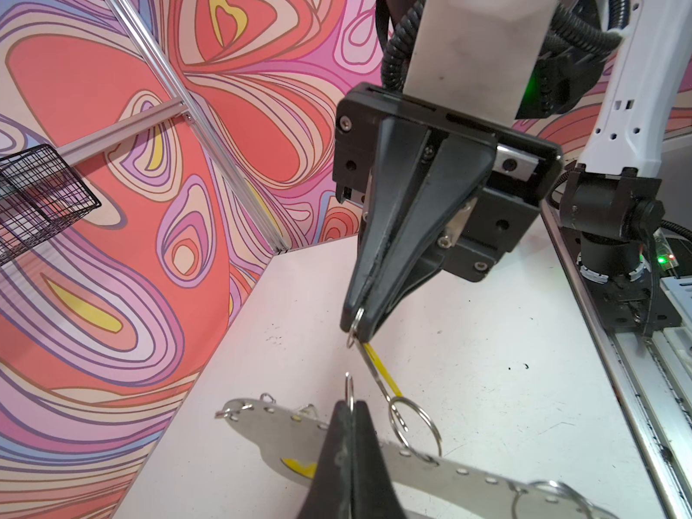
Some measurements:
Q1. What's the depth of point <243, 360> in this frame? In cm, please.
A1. It's roughly 62.6 cm from the lens.

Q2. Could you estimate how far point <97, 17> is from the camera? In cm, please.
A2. About 62.3 cm.

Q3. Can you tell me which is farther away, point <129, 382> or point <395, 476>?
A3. Point <129, 382>.

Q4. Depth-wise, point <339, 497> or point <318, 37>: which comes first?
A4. Point <339, 497>, by the look of it.

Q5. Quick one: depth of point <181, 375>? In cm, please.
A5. Depth: 65.6 cm.

